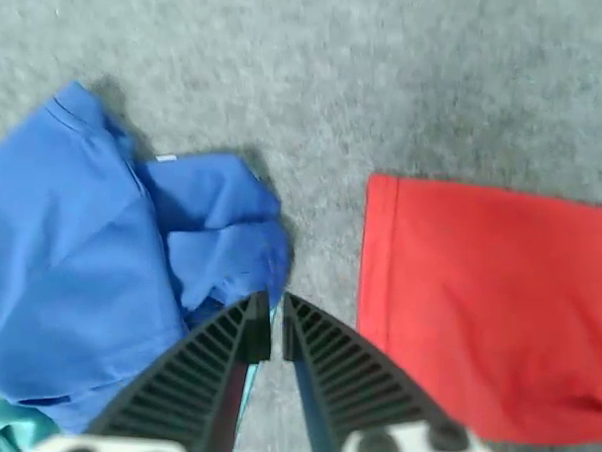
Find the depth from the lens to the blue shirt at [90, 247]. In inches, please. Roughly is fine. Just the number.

10

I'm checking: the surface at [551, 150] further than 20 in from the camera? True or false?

False.

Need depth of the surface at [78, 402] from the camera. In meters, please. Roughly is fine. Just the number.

0.23

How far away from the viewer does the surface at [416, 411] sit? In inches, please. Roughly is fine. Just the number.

3

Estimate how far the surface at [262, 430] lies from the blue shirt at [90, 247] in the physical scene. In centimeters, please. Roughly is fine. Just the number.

15

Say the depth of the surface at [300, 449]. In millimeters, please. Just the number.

279

